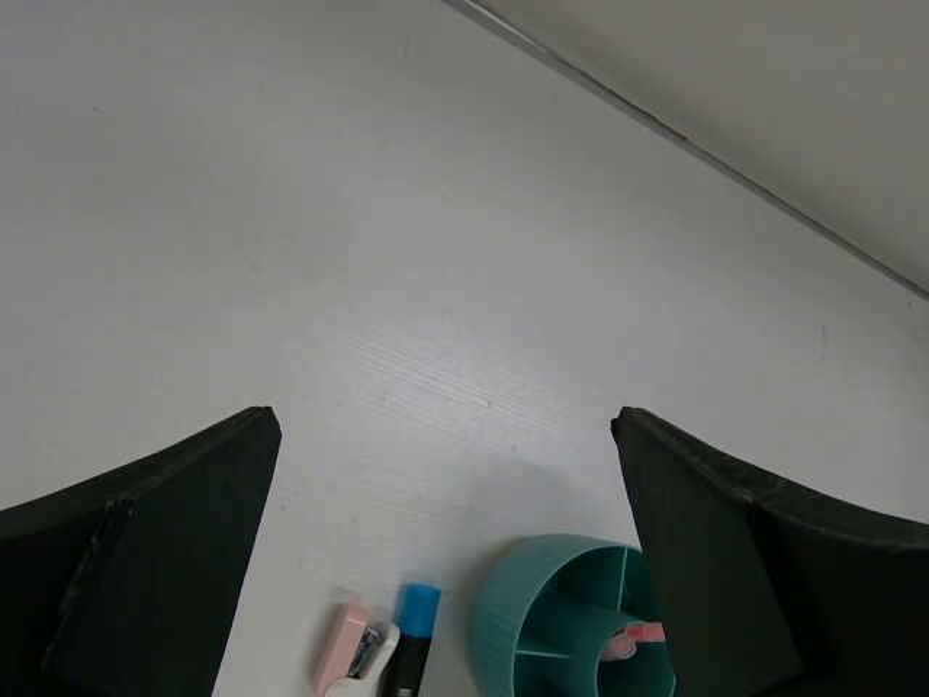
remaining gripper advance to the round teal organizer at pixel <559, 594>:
5 cm
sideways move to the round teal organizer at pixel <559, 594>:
Right: 7 cm
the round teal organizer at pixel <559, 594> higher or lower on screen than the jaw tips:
Lower
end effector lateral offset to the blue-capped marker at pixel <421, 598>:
Left: 3 cm
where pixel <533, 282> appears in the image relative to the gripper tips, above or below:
Above
